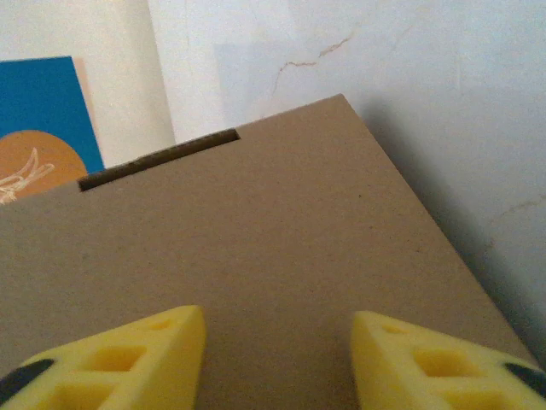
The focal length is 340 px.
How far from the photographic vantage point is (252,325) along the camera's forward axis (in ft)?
0.33

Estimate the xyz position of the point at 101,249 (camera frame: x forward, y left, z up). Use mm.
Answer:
(111, 57, -15)

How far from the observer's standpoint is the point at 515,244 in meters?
0.11

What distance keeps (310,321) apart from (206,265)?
3.7 cm

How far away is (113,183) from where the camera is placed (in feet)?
0.40

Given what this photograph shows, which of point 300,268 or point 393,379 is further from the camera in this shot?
point 300,268

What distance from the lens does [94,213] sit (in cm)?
11.7

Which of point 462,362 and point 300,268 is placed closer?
point 462,362

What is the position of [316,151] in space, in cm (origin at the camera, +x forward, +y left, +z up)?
(12.8, -1.7, 2.0)

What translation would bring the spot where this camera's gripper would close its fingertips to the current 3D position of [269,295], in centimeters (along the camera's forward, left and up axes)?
(1.1, 0.2, 0.5)

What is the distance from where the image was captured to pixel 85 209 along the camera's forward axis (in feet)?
0.39

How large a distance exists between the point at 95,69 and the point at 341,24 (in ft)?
1.84

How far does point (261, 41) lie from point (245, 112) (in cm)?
6.9

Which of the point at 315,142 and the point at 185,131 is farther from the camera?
the point at 185,131

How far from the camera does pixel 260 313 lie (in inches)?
4.04

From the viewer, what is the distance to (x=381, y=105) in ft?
0.49

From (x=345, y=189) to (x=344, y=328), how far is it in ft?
0.16

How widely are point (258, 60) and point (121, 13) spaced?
468mm

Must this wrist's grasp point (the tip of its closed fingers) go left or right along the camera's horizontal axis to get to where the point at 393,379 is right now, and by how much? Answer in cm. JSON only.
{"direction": "right", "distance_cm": 2.2}

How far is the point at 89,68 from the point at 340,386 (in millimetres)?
651

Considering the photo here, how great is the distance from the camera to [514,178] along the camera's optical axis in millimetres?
107

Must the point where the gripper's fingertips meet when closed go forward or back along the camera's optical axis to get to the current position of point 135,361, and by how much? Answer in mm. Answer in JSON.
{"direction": "back", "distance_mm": 23}

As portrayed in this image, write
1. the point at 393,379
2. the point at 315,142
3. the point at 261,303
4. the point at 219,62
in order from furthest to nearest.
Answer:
1. the point at 219,62
2. the point at 315,142
3. the point at 261,303
4. the point at 393,379

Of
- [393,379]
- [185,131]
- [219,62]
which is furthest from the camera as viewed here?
[185,131]

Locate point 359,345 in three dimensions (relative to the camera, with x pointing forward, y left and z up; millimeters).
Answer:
(87, -23, -37)

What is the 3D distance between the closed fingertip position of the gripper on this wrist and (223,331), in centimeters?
1.7

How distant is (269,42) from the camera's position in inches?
8.77
